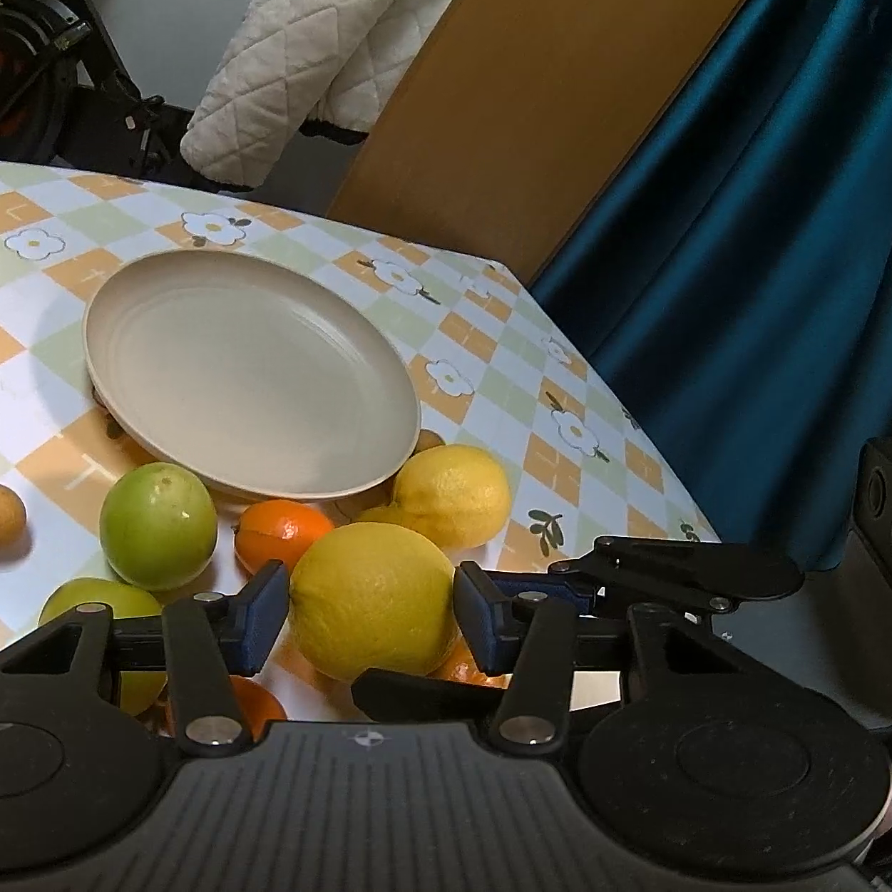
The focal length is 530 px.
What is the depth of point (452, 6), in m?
0.488
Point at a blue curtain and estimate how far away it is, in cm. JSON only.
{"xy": [774, 286], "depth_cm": 50.0}
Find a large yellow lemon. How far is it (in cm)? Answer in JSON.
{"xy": [371, 600], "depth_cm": 15.0}
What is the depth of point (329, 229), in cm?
50.5
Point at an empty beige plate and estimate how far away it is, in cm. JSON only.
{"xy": [247, 371], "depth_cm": 29.7}
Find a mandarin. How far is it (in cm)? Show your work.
Pixel: (282, 532)
Endpoints: (241, 565), (305, 504)
Apparent size = √((305 − 241)² + (565 − 504)²) = 88 px
Physical size ≈ 3.7 cm
Depth = focal length × physical size ÷ apparent size = 530 × 3.7 ÷ 88 = 22.3 cm
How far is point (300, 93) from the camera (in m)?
0.674
